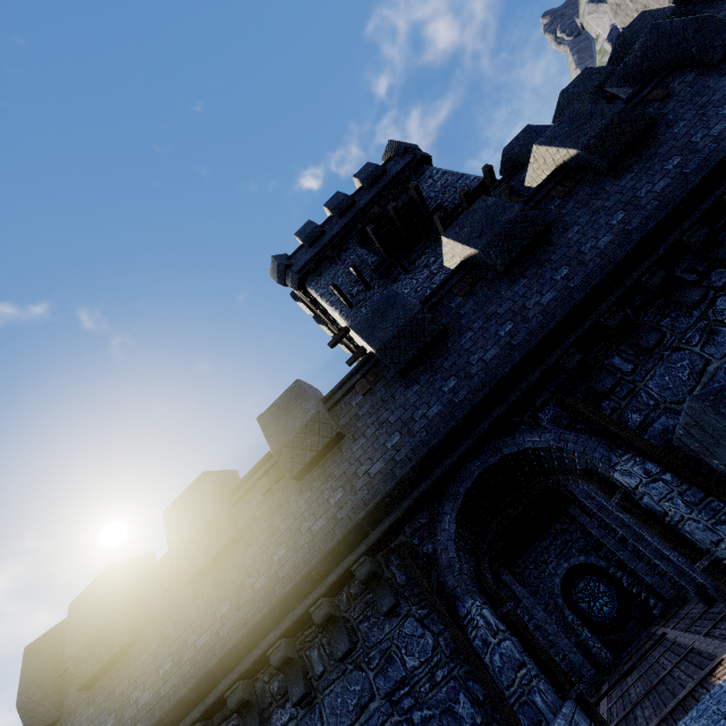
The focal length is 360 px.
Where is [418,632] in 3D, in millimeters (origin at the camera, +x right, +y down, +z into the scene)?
(837, 4097, 5520)

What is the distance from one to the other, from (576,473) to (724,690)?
3052 millimetres

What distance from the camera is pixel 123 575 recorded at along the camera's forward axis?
27.2ft

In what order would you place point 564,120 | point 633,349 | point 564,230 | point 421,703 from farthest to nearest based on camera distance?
1. point 564,120
2. point 564,230
3. point 633,349
4. point 421,703

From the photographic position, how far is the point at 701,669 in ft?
21.1

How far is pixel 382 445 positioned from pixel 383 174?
63.3ft

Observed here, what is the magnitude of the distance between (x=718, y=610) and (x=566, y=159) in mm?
11479

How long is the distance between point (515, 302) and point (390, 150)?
1936cm

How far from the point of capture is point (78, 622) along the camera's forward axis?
25.6ft

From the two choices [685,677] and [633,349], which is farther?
[685,677]

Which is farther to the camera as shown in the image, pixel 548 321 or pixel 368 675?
pixel 548 321

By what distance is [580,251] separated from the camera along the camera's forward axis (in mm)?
6934

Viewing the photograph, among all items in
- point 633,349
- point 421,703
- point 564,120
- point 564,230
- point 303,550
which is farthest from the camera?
point 564,120

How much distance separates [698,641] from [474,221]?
10451mm

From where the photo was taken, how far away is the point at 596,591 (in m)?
19.0

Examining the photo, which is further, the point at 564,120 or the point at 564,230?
the point at 564,120

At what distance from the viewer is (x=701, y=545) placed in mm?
4863

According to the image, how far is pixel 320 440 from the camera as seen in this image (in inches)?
288

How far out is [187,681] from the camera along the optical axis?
6.45 m

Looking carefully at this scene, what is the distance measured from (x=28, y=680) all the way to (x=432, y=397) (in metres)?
10.5

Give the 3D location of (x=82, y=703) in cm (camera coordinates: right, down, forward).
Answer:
(-566, 687, 732)

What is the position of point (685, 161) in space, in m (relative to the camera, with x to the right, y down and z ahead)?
(6.04, -3.77, 6.79)

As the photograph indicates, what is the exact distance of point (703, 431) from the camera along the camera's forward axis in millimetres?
3951
